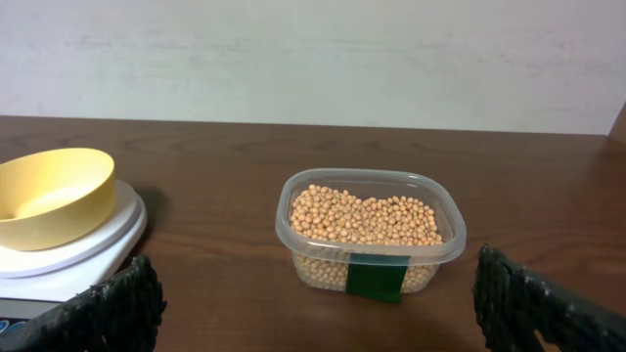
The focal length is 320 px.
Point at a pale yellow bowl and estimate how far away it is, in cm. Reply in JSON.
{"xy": [52, 197], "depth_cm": 32.9}
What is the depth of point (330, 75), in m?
0.574
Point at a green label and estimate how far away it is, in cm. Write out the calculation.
Location: (377, 277)
Edge pixels: (347, 269), (403, 280)
Size in the image = √((403 - 347)² + (280 - 269)²) = 57 px
Physical size ≈ 4.9 cm
Depth = focal length × physical size / size in the image = 320 × 4.9 / 57 = 27.5 cm
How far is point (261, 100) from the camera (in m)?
0.600
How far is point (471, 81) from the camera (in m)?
0.573
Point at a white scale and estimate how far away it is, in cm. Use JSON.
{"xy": [68, 258], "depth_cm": 27.8}
